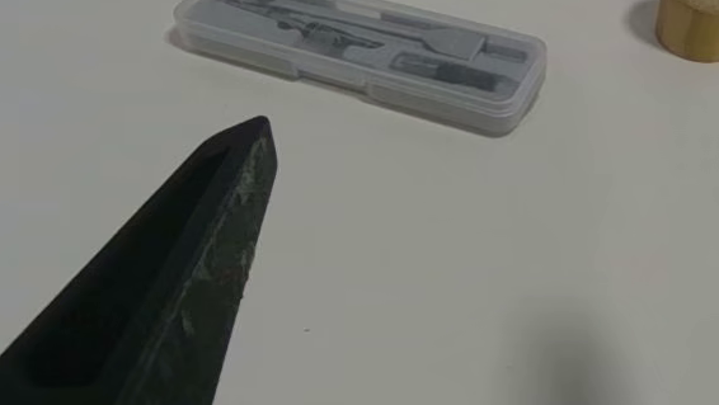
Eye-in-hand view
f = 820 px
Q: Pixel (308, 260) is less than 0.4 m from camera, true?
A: Yes.
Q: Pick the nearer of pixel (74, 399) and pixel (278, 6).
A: Pixel (74, 399).
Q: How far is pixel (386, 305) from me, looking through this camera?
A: 0.218 m.
